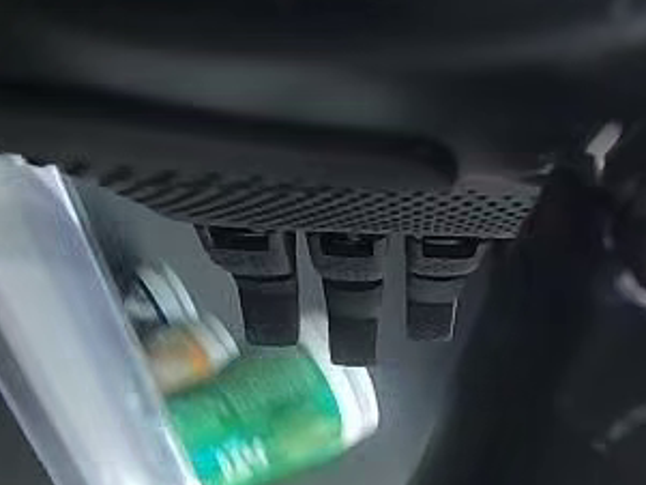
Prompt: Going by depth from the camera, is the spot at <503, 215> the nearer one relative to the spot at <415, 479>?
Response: no

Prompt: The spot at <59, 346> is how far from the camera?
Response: ~15.5 centimeters

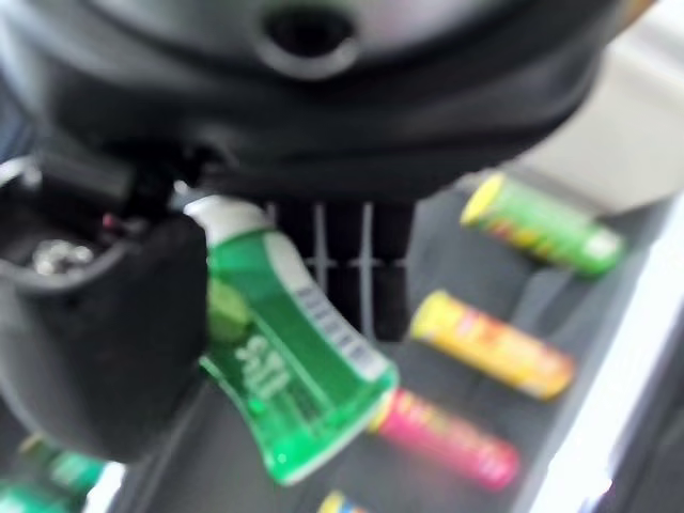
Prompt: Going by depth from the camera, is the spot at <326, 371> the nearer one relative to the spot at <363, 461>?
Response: yes

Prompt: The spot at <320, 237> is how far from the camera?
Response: ~13.0 centimeters

